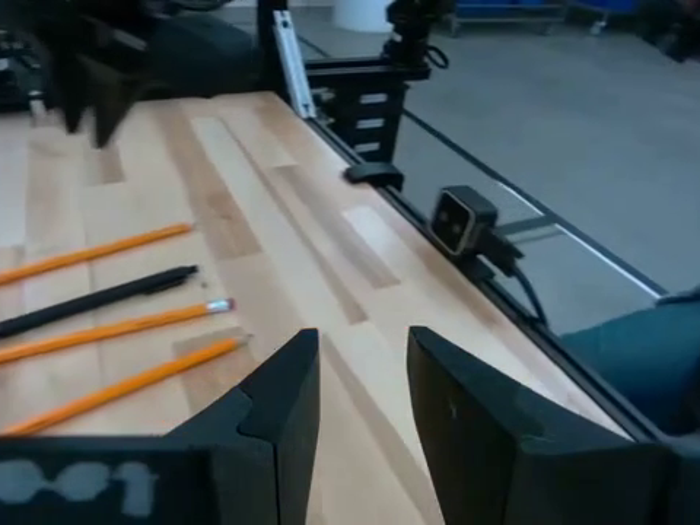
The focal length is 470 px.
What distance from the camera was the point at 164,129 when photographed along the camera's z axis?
0.552 m

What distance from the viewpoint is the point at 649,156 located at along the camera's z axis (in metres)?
2.730

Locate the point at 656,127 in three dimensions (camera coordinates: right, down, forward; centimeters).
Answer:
(197.5, -87.0, 313.5)

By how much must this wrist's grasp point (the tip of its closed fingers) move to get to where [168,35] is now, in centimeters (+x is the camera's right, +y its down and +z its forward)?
(-9.5, -13.3, 12.1)

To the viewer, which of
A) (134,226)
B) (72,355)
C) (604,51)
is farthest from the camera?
(604,51)

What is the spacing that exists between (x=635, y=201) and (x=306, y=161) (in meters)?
2.243

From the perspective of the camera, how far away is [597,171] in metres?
2.500

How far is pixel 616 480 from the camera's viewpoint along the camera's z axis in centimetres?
4.4

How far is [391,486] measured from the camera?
246 mm

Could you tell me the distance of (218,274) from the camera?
0.360 metres

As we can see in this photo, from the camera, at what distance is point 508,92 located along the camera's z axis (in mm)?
3373

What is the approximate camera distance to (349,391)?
0.949ft

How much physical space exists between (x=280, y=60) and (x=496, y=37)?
4.679m

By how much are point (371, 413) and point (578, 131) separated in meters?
3.103

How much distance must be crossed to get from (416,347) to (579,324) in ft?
5.464

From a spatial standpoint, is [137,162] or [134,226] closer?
[134,226]

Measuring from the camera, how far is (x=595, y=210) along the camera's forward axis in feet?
7.140

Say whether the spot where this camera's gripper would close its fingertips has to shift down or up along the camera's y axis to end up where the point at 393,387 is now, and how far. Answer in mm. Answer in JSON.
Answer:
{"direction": "down", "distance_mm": 58}

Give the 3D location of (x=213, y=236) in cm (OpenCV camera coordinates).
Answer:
(-11.6, -2.2, 39.7)

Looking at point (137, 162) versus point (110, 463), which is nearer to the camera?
point (110, 463)

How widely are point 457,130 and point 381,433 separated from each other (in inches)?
105.22

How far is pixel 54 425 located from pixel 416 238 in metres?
0.305

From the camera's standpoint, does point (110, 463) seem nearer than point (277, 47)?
Yes

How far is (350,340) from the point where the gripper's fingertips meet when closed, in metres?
0.215

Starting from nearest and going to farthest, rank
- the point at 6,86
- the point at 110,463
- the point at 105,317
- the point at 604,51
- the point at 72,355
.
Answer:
the point at 110,463
the point at 72,355
the point at 105,317
the point at 6,86
the point at 604,51

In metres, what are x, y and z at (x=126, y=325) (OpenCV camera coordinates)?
(-0.148, 0.042, 0.303)

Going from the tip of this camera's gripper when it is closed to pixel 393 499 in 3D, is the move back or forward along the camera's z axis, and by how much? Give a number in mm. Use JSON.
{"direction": "forward", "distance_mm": 131}
